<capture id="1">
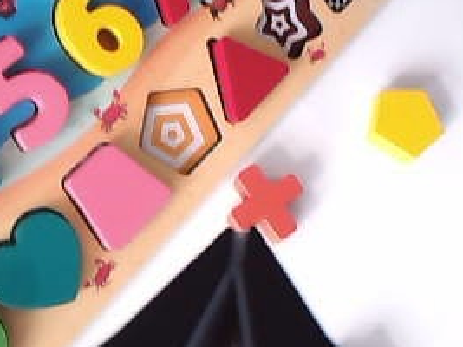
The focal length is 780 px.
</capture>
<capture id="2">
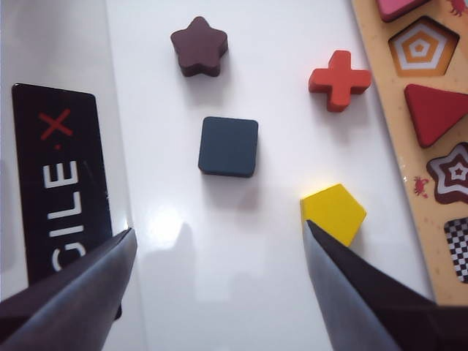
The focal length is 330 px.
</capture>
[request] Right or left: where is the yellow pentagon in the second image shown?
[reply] Right
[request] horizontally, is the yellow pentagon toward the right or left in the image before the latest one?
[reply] Right
